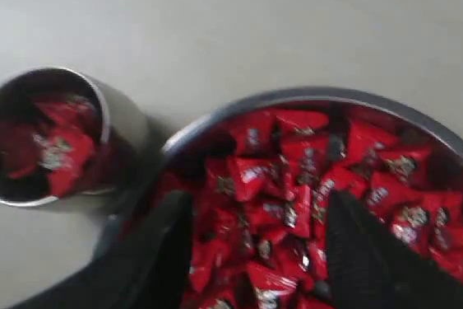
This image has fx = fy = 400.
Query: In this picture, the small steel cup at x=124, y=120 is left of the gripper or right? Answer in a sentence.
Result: I'd say left.
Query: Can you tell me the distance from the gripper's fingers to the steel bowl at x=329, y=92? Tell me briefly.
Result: Something like 118 millimeters.
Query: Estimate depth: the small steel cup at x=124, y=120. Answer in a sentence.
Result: The small steel cup at x=124, y=120 sits about 205 millimeters away.
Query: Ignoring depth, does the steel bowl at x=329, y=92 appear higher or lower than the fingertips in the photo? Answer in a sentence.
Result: The steel bowl at x=329, y=92 is higher in the photo.
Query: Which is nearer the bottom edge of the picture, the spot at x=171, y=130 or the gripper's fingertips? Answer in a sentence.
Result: The gripper's fingertips are closer to the bottom edge than the spot at x=171, y=130.
